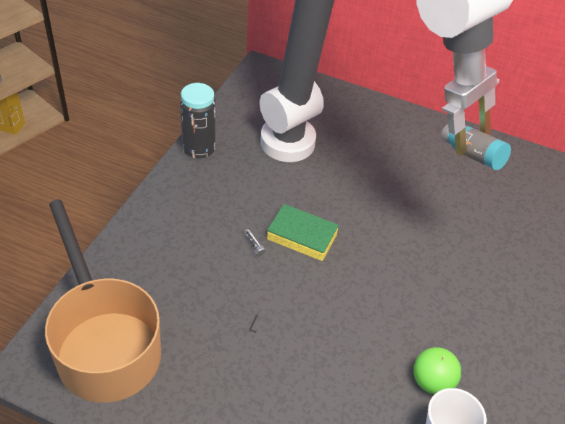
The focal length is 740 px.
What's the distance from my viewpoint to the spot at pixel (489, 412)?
116.9 cm

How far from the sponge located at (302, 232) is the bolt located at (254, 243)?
9.0 cm

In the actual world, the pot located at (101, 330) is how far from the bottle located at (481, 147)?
67.4 cm

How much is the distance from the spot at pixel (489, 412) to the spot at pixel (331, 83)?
84.1 cm

